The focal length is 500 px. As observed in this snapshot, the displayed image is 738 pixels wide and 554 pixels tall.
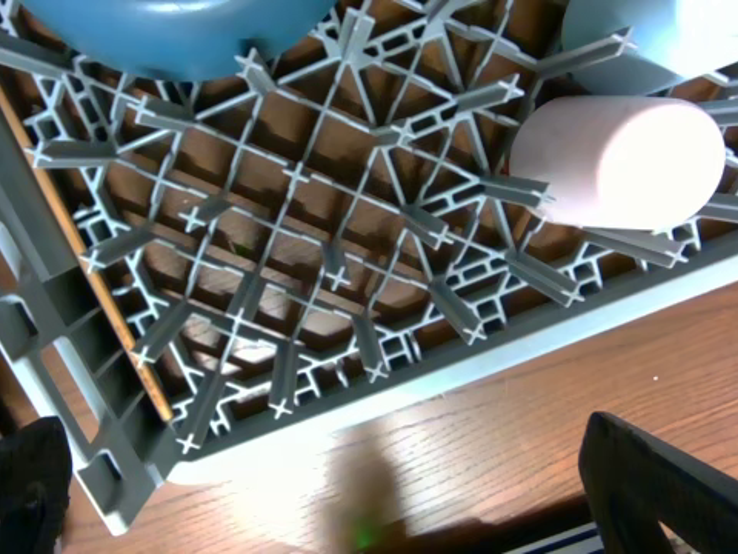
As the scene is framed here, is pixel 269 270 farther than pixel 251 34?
Yes

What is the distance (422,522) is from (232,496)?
14.8cm

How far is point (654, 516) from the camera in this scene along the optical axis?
0.079 meters

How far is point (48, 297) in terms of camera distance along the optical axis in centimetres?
26.0

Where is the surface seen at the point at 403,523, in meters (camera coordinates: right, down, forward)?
(0.026, 0.192, 0.390)

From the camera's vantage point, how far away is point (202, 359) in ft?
1.116

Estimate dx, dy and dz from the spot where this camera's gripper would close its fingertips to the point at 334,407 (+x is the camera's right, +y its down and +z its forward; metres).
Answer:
(-0.015, 0.052, 0.238)

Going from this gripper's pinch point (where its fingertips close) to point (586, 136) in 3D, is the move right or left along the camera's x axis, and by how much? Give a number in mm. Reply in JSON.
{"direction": "right", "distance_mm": 109}

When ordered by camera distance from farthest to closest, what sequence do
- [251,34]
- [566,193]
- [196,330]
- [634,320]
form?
[634,320]
[196,330]
[566,193]
[251,34]

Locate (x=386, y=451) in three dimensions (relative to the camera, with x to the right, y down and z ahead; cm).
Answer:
(1.2, 13.0, 37.4)

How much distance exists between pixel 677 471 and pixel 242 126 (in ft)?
0.923

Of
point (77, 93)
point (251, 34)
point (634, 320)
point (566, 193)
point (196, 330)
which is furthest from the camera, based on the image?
point (634, 320)

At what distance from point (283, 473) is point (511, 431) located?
0.566 feet

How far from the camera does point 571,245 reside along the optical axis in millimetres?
343

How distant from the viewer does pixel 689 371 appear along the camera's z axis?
0.386m

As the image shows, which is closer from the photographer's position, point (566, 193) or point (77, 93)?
point (566, 193)

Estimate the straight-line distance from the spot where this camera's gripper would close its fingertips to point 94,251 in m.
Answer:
0.213

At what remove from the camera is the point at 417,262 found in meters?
0.333

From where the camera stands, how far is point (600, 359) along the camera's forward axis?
37.5cm

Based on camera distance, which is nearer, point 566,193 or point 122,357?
point 566,193

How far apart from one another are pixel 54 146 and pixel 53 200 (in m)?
0.072

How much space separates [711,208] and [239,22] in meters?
0.272

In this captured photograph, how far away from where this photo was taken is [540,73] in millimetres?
300

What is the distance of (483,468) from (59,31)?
0.387 metres

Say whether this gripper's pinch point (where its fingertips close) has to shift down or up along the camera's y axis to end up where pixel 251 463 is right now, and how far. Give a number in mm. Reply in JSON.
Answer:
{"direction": "down", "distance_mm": 93}

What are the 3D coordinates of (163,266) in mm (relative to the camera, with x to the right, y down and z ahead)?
(-136, -7, 319)

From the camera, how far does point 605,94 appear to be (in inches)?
11.52
